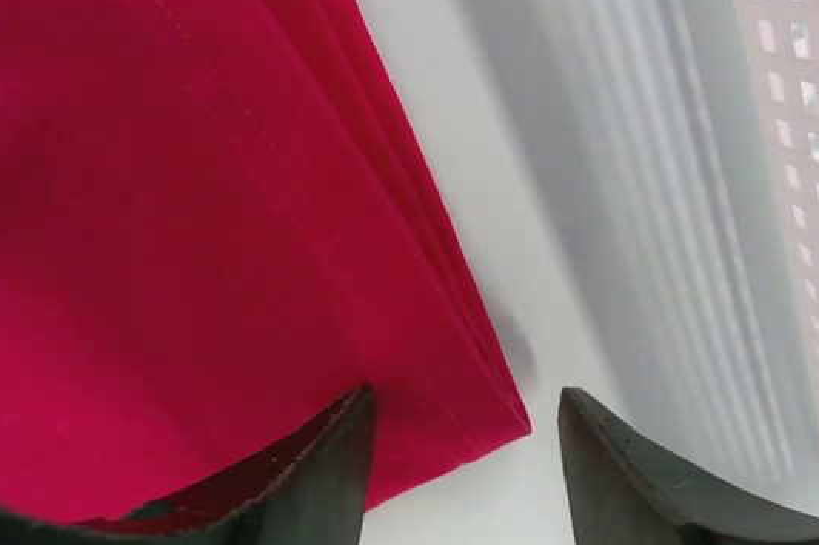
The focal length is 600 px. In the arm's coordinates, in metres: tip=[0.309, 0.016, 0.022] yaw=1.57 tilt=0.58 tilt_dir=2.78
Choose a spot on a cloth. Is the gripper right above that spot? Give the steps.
Cloth: at (214, 247)
Where the gripper would land: (462, 394)
Offset right in the image: about -0.053 m
Offset up in the image: about 0.041 m
Image right, in the arm's axes = (cos(yaw), sin(yaw)) = (cos(1.57), sin(1.57)) = (0.001, 1.000)
Image up, in the arm's axes = (-sin(yaw), cos(yaw)) = (-1.000, 0.001)
Move = offset right * image right + offset up * image up = -0.053 * (0.001, 1.000) + 0.041 * (-1.000, 0.001) = (-0.041, -0.053) m
Goal = tip + move = (0.309, 0.016) + (-0.041, -0.053) = (0.268, -0.037) m
Distance to move = sqrt((-0.041)^2 + (-0.053)^2) = 0.067 m
Lined up (within 0.02 m)? 0.067 >= 0.02, so no
